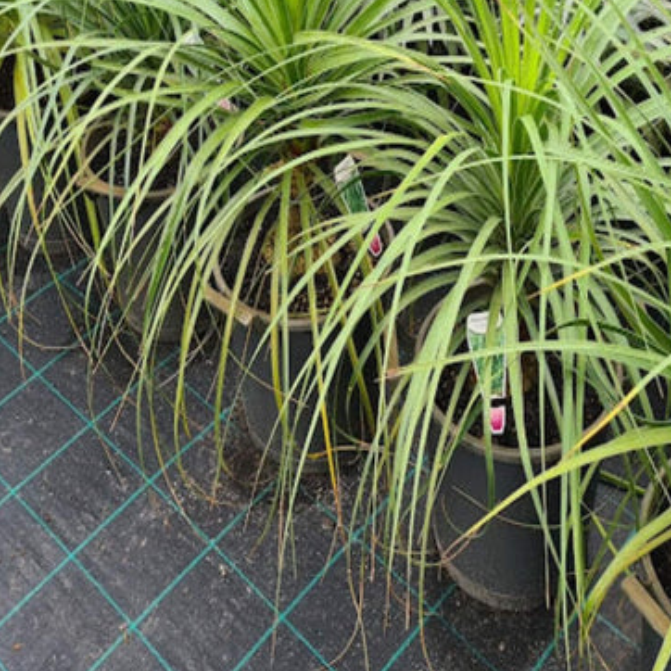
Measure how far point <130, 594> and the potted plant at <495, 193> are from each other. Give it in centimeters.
Around 59.0 cm, point to point.
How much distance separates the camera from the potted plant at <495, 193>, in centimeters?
I'd estimate 133.2 cm.
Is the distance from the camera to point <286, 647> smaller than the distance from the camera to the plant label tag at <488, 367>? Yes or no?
no
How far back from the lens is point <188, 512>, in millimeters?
I'd estimate 1637 mm.
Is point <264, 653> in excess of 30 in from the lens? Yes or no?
yes
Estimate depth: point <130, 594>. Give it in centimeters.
It's roughly 156.1 cm from the lens.
